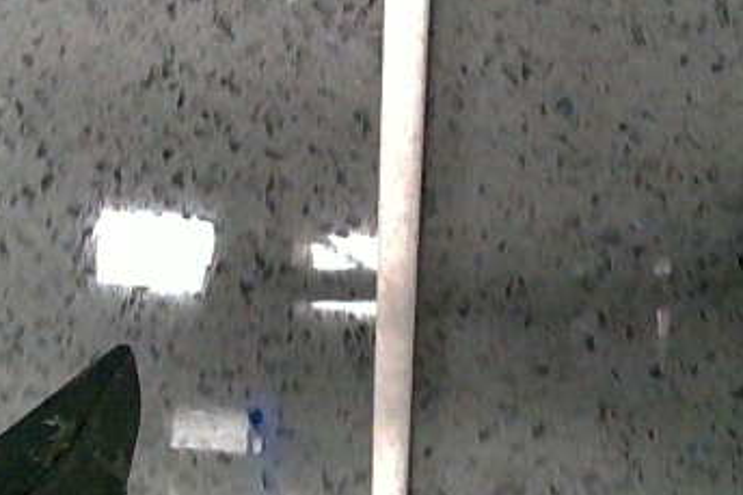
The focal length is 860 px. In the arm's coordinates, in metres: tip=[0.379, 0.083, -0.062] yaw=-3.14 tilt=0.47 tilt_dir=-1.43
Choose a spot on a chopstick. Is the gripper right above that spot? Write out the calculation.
Chopstick: pixel (404, 145)
Spot straight below the gripper: (469, 302)
Gap right in the image ≈ -0.011 m
Gap up in the image ≈ 0.025 m
Image right, in the arm's axes = (cos(yaw), sin(yaw)) = (cos(-3.14), sin(-3.14)) = (-1.000, -0.002)
Image up, in the arm's axes = (-sin(yaw), cos(yaw)) = (0.002, -1.000)
Move = gap right · image right + gap up · image up = -0.011 · (-1.000, -0.002) + 0.025 · (0.002, -1.000) = (0.011, -0.025) m
Goal = tip + move = (0.379, 0.083) + (0.011, -0.025) = (0.390, 0.058) m
Distance to move = √(0.011² + (-0.025)²) = 0.027 m
Lined up (within 0.02 m)? 0.027 ≥ 0.02, so no
